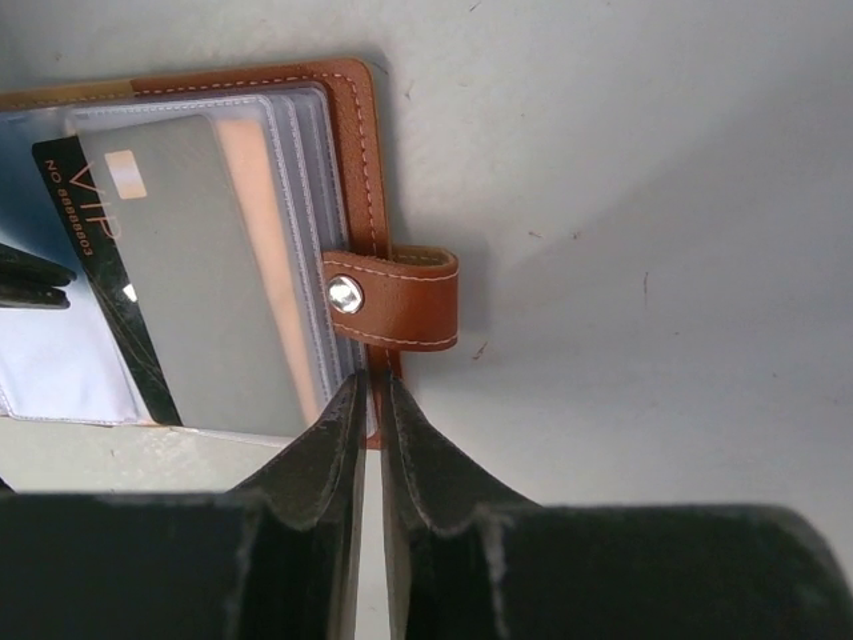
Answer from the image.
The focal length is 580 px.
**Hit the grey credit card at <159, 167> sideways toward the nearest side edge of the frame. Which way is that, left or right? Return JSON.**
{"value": "left"}

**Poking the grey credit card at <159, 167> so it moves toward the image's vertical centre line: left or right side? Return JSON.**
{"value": "left"}

